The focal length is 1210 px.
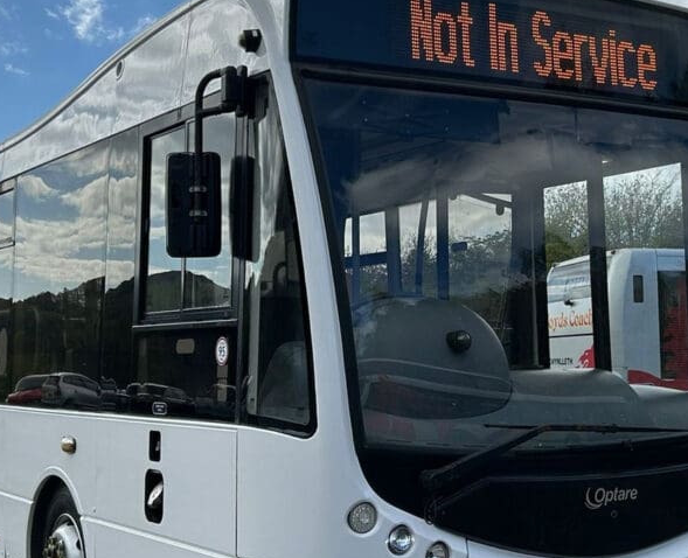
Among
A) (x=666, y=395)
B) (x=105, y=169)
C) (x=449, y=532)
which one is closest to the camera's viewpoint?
(x=449, y=532)

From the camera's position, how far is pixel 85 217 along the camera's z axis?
6.54 meters

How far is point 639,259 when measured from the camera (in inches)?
227

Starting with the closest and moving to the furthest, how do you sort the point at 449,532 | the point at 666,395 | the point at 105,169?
the point at 449,532, the point at 666,395, the point at 105,169

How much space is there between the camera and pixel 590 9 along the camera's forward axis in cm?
556

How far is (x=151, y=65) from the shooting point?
19.5 ft

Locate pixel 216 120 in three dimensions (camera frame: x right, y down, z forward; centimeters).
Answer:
(-54, -67, 512)

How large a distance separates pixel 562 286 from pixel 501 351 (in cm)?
77

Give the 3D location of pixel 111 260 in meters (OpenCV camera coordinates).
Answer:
(-1.17, -0.09, 6.11)

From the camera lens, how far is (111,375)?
591 cm

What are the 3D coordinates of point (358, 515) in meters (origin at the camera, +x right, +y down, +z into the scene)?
(0.05, 0.85, 4.35)

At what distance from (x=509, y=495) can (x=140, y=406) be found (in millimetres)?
1825

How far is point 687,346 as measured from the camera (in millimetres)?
5583

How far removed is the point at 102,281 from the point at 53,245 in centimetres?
92

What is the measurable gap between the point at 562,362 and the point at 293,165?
5.07 ft

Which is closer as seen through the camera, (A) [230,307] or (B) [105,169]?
(A) [230,307]

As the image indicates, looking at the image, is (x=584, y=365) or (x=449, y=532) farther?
(x=584, y=365)

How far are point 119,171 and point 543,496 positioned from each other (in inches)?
109

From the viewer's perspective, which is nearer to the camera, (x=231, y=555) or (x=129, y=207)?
(x=231, y=555)

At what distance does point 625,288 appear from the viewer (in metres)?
5.64

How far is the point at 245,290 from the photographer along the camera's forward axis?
4.78 m

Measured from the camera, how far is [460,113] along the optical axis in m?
5.09

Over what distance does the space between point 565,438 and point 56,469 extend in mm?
2915
